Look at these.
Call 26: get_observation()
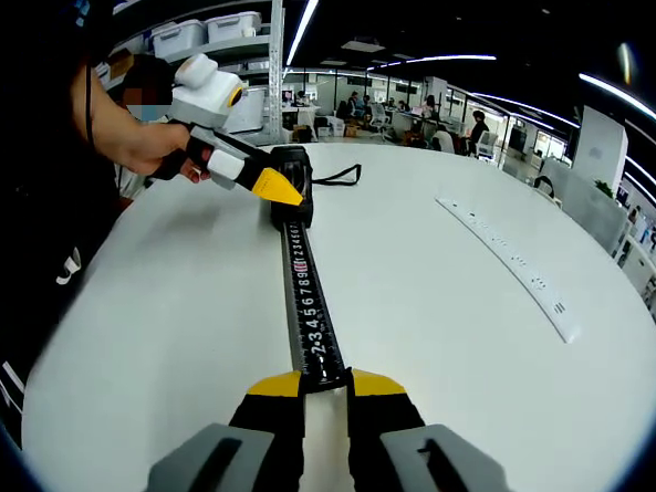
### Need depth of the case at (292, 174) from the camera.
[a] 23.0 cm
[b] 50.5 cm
a

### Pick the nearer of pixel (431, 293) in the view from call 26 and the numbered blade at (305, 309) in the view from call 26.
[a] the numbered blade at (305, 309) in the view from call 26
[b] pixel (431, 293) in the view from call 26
a

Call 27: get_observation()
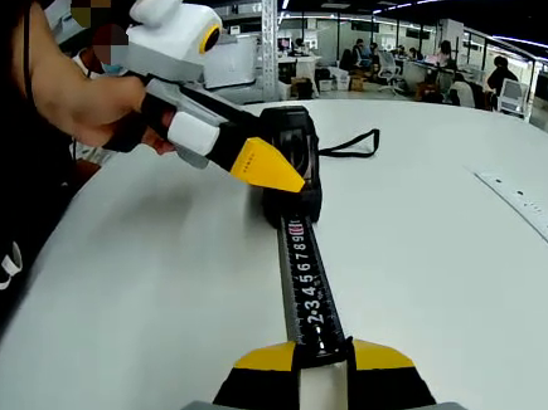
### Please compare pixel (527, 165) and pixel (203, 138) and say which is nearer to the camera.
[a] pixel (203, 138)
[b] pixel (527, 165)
a

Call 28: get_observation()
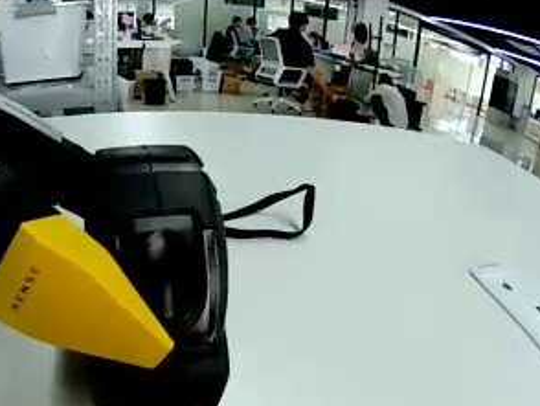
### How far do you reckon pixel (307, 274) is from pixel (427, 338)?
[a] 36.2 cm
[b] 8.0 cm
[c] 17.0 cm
b

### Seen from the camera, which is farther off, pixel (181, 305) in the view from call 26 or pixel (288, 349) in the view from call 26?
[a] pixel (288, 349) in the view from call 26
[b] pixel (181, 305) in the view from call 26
b

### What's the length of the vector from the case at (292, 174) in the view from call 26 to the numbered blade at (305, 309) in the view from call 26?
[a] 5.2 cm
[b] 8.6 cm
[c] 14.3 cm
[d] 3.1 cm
c

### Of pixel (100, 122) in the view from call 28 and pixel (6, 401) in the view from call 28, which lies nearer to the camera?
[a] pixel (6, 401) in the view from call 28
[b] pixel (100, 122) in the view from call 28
a

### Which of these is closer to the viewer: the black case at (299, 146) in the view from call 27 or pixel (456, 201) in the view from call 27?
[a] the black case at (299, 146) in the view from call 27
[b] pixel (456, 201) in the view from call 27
a

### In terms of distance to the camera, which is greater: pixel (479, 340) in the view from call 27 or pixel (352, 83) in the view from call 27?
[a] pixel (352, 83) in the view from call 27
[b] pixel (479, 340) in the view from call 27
a

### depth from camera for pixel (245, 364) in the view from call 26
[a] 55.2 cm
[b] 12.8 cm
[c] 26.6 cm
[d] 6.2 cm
b

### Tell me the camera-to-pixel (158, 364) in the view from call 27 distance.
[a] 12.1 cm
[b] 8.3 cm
a

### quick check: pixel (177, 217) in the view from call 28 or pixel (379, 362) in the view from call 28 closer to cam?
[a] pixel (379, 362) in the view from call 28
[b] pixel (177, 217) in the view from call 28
b

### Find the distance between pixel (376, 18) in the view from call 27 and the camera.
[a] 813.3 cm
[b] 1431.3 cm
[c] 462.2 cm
c

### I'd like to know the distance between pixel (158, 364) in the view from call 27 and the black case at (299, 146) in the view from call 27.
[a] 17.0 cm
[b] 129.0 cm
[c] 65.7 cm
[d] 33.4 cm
a

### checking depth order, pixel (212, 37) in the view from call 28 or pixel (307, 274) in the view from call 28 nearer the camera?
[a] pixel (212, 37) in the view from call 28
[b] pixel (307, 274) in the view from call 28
b

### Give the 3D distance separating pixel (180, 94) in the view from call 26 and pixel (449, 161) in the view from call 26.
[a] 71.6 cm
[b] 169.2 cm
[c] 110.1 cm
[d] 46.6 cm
a

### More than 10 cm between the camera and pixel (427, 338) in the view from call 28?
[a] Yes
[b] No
a

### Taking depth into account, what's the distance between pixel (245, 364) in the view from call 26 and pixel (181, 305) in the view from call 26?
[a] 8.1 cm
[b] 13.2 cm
a

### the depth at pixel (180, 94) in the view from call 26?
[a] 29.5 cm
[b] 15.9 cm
b

